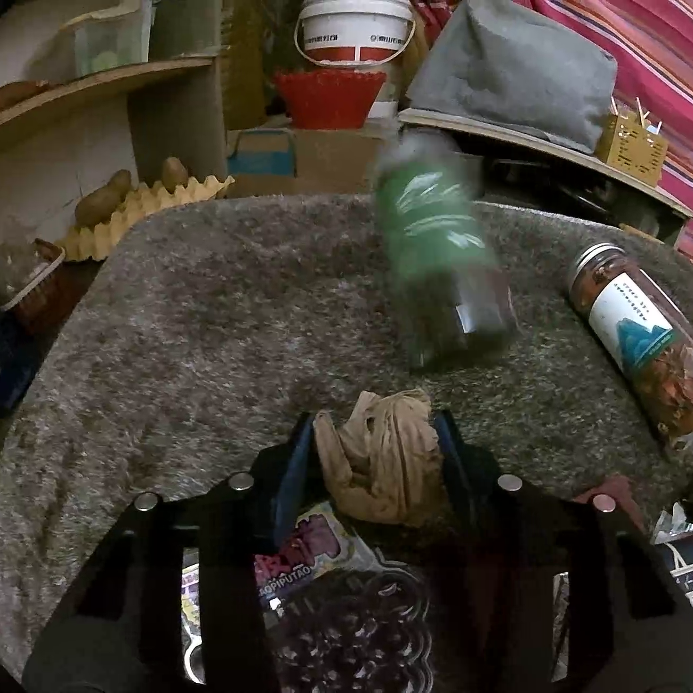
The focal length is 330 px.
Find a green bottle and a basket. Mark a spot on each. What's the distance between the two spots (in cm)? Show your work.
Green bottle: pixel (449, 282), depth ≈ 13.9 cm
Basket: pixel (630, 157), depth ≈ 49.3 cm
Difference in the image plane ≈ 67.9 cm
Depth difference = 49.3 - 13.9 = 35.4 cm
Distance = √(difference in the image plane² + depth difference²) = √(67.9² + 35.4²) = 76.6 cm
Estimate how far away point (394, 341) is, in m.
0.179
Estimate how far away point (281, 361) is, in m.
0.163
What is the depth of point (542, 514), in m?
0.062
